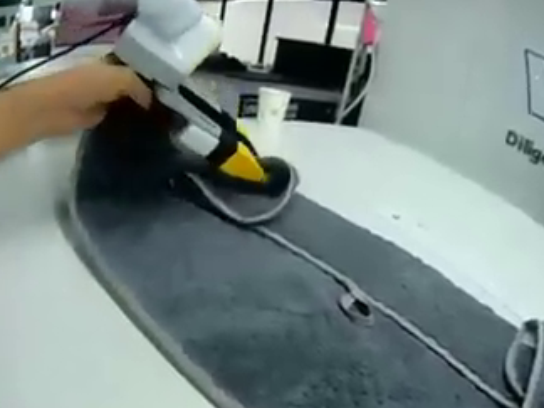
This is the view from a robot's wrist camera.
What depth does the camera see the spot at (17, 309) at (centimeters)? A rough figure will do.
~18 centimeters
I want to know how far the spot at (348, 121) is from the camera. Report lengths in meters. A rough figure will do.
~2.77 meters
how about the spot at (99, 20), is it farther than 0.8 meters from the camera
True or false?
false
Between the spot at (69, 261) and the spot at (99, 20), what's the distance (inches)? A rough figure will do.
~20 inches
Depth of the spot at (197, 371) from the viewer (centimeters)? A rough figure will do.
~17 centimeters
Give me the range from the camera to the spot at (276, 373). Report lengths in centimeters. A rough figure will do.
~18 centimeters
